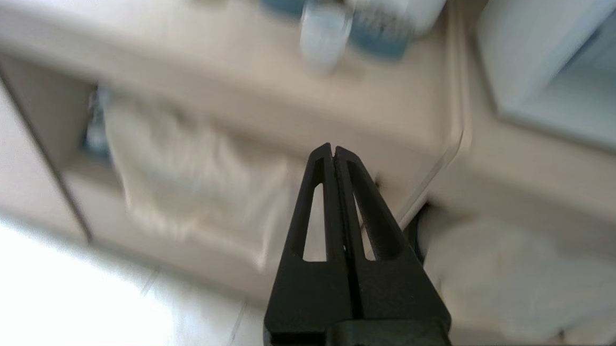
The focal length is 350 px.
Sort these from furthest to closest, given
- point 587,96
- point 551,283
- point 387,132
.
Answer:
point 551,283 → point 587,96 → point 387,132

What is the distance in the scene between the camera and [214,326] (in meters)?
1.093

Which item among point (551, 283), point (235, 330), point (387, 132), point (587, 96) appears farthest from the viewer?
point (235, 330)

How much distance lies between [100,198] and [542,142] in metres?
1.027

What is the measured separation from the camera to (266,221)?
85.3cm

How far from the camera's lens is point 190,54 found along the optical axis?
52.7 centimetres

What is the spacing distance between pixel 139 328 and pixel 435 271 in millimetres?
885

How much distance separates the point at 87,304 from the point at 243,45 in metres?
0.980

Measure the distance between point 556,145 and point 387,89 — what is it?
0.297 meters

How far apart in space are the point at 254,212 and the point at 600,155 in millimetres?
692

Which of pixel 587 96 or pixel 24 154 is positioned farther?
pixel 24 154

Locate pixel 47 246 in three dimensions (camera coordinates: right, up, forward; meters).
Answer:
(-0.863, -0.243, 1.129)

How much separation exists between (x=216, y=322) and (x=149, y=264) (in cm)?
30.3

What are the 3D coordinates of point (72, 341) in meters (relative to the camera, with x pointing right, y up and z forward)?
(-0.692, -0.497, 1.005)

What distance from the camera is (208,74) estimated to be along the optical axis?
1.705 ft

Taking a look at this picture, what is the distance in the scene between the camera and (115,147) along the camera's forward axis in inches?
33.88

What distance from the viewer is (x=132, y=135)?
0.853 metres

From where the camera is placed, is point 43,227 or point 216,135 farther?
point 43,227

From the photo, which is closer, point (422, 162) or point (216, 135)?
point (422, 162)

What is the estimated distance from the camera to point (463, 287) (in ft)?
2.827

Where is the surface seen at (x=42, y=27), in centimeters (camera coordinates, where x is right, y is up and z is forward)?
(-42.4, 23.2, 54.2)

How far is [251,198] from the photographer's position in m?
0.845

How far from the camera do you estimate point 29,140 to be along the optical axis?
2.568ft
